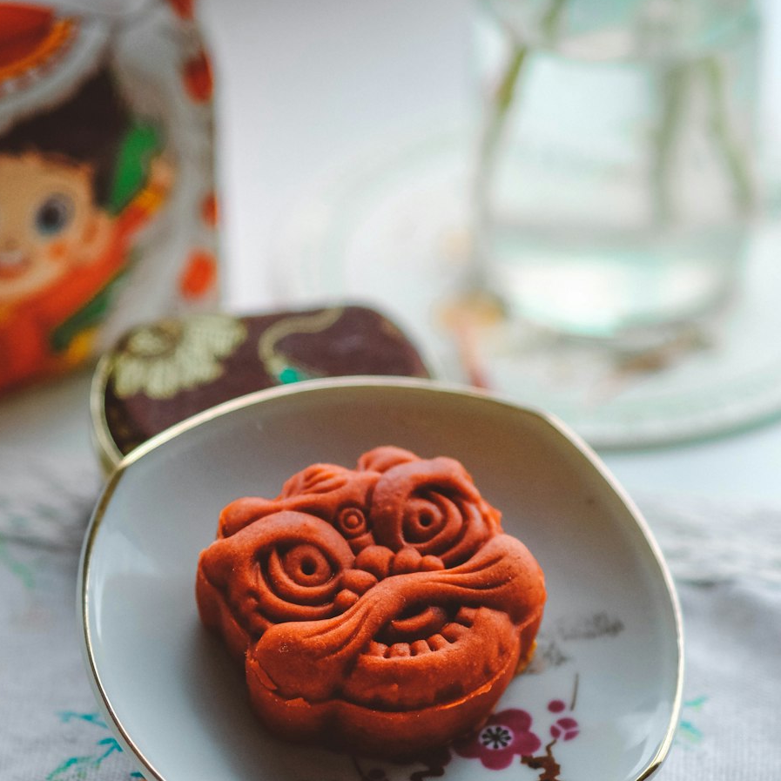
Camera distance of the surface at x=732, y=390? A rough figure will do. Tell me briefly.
Its depth is about 55 centimeters.
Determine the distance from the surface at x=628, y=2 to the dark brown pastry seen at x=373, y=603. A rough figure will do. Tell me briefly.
My estimate is 18 centimeters.
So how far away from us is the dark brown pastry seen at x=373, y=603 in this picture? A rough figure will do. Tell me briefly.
Somewhere near 42 centimeters.
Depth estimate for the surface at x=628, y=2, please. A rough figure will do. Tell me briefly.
Close to 53 centimeters.
